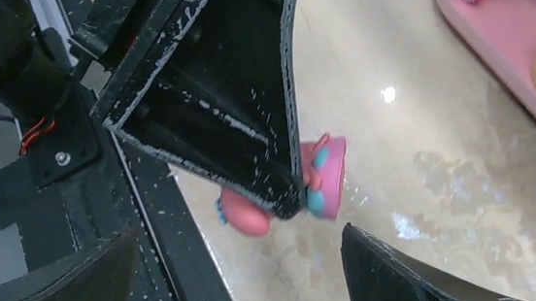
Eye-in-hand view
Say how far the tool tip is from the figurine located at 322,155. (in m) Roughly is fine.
0.05m
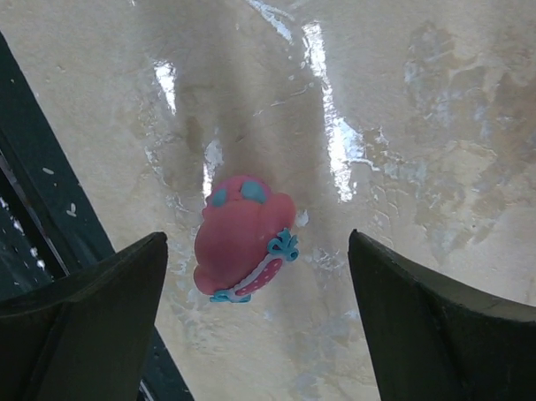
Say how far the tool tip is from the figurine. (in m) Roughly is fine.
0.01m
